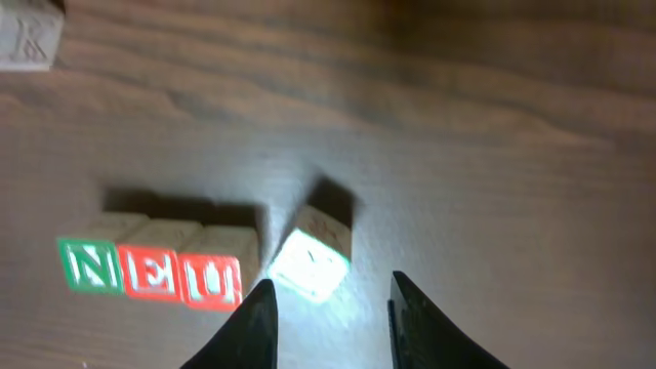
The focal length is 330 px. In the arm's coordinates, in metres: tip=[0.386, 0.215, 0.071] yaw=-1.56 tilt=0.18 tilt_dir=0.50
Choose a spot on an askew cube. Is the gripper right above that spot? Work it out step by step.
Askew cube: pixel (313, 257)
Spot straight below the gripper: (339, 208)
Error right in the picture ≈ -0.009 m
Error up in the picture ≈ -0.010 m
Picture right, in the arm's axes = (cos(yaw), sin(yaw)) = (cos(-1.56), sin(-1.56)) = (0.011, -1.000)
Picture up, in the arm's axes = (-sin(yaw), cos(yaw)) = (1.000, 0.011)
Move = error right · picture right + error up · picture up = -0.009 · (0.011, -1.000) + (-0.010) · (1.000, 0.011) = (-0.010, 0.009) m
New position = tip + move = (0.386, 0.215) + (-0.010, 0.009) = (0.376, 0.224) m
Length of the move = √((-0.010)² + 0.009²) = 0.013 m
Lined up (within 0.02 m)? 0.013 < 0.02, so yes
